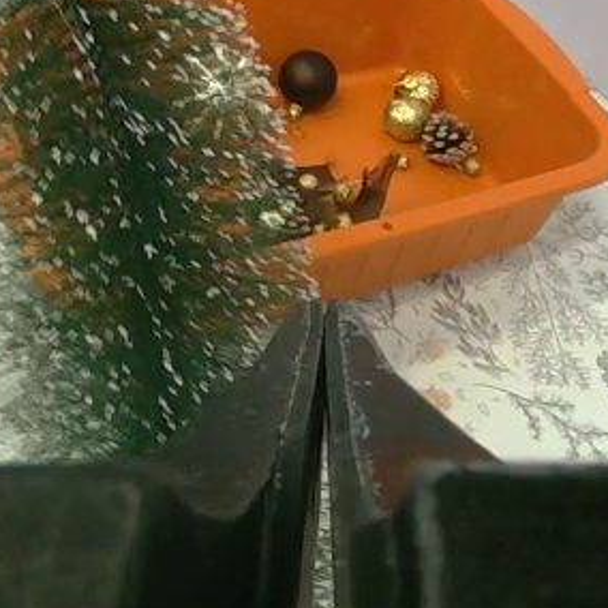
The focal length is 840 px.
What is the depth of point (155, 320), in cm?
23.3
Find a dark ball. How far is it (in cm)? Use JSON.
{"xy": [309, 78], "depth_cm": 65.9}
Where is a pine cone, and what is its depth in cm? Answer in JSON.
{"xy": [446, 138], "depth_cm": 64.0}
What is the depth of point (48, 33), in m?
0.207
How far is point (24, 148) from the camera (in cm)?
21.6
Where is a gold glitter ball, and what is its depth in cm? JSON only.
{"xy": [403, 116], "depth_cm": 65.7}
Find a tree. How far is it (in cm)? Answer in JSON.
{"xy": [129, 123], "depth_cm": 21.8}
